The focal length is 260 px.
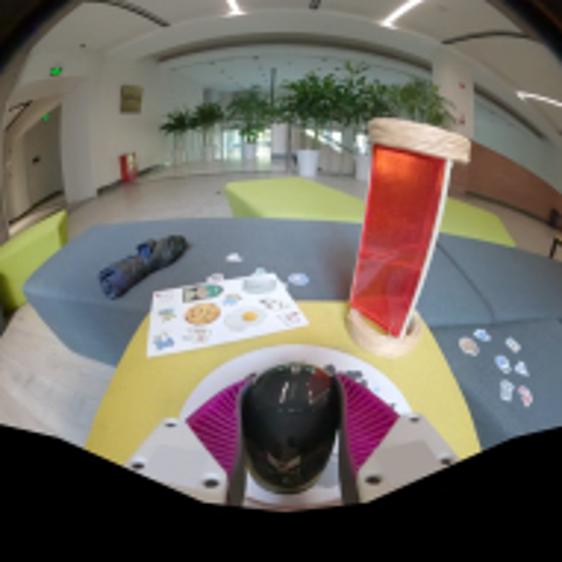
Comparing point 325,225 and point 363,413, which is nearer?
point 363,413

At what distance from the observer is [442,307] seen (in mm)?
444

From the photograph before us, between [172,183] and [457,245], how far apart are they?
3986 mm

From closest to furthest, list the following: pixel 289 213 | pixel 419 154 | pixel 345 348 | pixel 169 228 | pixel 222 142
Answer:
pixel 419 154
pixel 345 348
pixel 169 228
pixel 289 213
pixel 222 142

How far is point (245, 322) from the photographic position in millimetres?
334

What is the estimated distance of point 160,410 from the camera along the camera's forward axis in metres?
0.218

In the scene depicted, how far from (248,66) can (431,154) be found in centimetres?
677.9

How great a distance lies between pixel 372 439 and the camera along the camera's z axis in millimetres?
82

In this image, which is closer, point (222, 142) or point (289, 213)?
point (289, 213)

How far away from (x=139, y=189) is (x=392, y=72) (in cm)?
518.9

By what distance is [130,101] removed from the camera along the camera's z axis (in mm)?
3606

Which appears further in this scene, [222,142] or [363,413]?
[222,142]

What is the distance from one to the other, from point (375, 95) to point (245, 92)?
3.638 m

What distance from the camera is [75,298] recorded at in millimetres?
460

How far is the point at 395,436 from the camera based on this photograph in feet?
0.263

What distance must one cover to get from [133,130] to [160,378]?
19.224ft

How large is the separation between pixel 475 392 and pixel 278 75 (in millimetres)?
6705

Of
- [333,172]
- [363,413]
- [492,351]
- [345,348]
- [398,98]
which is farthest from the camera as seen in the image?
[333,172]

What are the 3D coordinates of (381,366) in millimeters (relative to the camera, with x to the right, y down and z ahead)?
(116, 99, 272)

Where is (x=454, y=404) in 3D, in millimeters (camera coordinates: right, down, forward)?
(195, 141, 215)

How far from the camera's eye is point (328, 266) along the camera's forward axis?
55.3cm

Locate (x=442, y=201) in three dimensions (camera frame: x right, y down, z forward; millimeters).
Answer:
(140, -69, 183)

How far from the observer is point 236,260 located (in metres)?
0.574
